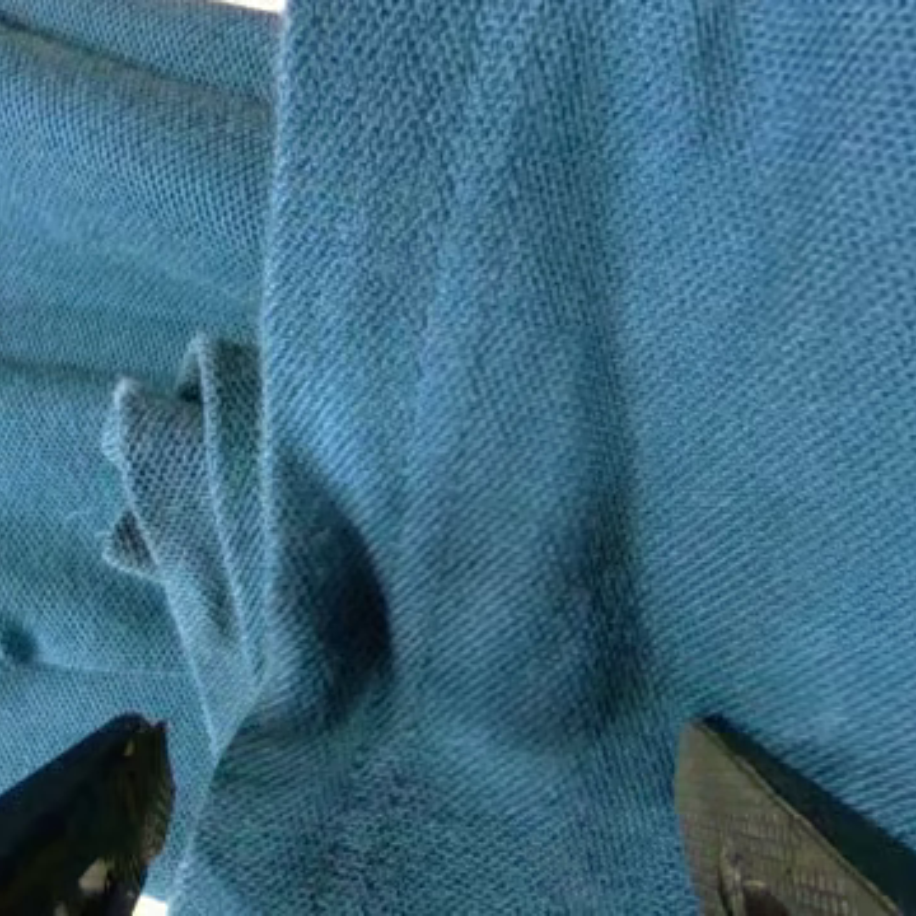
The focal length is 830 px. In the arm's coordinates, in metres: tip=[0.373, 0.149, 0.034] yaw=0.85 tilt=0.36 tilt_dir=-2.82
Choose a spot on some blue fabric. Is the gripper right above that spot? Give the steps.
Blue fabric: at (688, 316)
Going straight down, the gripper lands at: (445, 714)
Error right in the picture ≈ 0.027 m
Error up in the picture ≈ 0.050 m
Picture right, in the arm's axes = (cos(yaw), sin(yaw)) = (cos(0.85), sin(0.85)) = (0.660, 0.751)
Picture up, in the arm's axes = (-sin(yaw), cos(yaw)) = (-0.751, 0.660)
Move = error right × picture right + error up × picture up = 0.027 × (0.660, 0.751) + 0.050 × (-0.751, 0.660) = (-0.020, 0.053) m
Target = tip + move = (0.373, 0.149) + (-0.020, 0.053) = (0.353, 0.202) m
Distance to move = √((-0.020)² + 0.053²) = 0.057 m
Lined up (within 0.02 m)? 0.057 ≥ 0.02, so no
